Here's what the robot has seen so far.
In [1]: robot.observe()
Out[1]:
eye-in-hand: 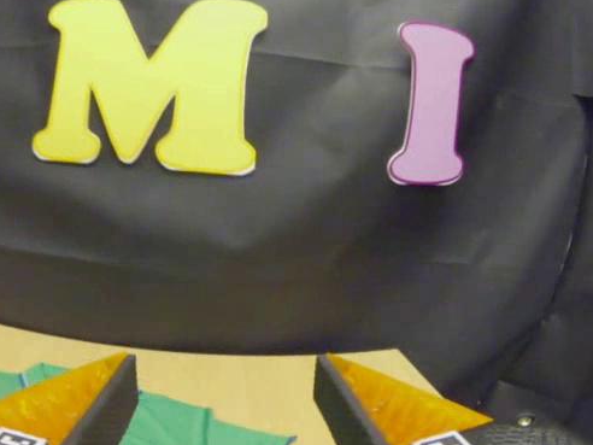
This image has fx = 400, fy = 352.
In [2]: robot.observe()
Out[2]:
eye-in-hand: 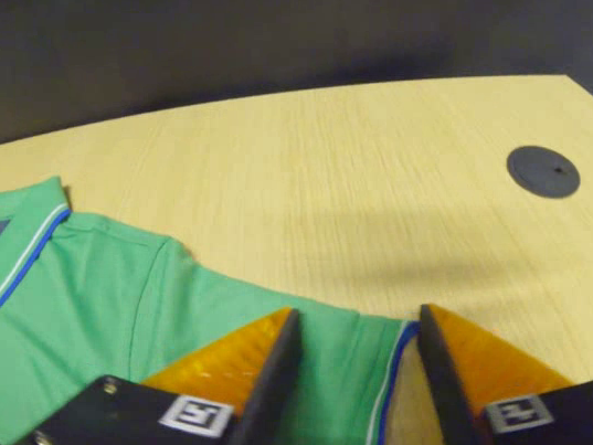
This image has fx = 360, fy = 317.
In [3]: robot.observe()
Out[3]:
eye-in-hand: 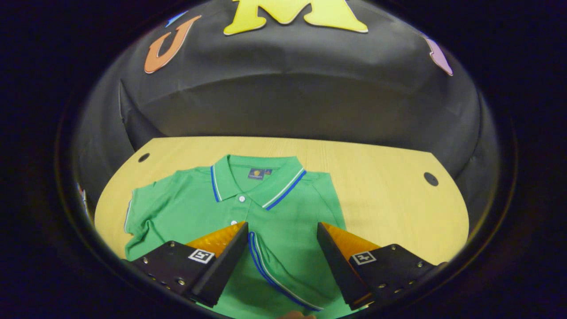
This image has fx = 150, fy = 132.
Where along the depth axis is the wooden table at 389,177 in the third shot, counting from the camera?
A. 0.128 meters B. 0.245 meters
B

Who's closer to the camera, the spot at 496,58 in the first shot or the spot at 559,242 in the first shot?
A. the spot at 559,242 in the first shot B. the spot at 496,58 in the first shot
B

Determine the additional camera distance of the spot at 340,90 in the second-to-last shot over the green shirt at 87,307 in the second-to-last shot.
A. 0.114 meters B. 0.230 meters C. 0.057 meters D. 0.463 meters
A

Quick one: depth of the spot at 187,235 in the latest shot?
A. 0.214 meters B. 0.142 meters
B

